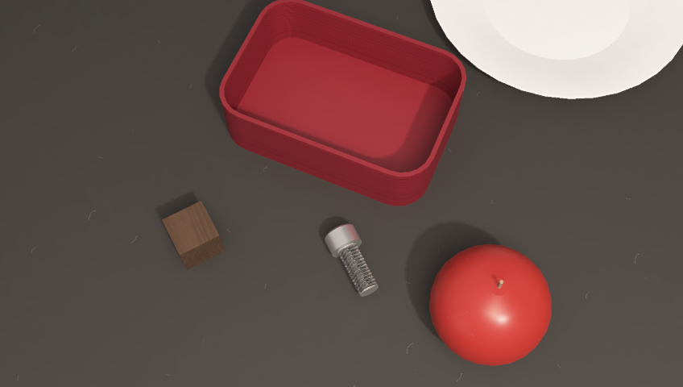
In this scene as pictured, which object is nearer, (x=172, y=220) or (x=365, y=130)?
(x=172, y=220)

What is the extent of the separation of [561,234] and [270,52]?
11.21 inches

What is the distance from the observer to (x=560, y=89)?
27.39 inches

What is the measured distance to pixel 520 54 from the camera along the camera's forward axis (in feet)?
2.375

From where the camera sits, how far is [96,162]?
0.689 m

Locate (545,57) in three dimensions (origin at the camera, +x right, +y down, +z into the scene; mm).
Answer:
(173, -115, 725)

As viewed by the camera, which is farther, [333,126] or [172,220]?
[333,126]

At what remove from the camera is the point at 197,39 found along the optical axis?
0.739m

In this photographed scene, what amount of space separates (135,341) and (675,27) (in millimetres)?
508

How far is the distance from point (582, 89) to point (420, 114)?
133mm

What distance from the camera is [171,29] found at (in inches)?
29.25

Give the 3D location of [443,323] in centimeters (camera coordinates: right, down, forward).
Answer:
(6.9, 8.8, 57.7)

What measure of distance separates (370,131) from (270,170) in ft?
0.290

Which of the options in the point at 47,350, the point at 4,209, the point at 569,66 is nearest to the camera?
the point at 47,350

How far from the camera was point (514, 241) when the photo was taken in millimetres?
659

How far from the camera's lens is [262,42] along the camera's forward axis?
0.707 metres

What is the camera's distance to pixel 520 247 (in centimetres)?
65.7
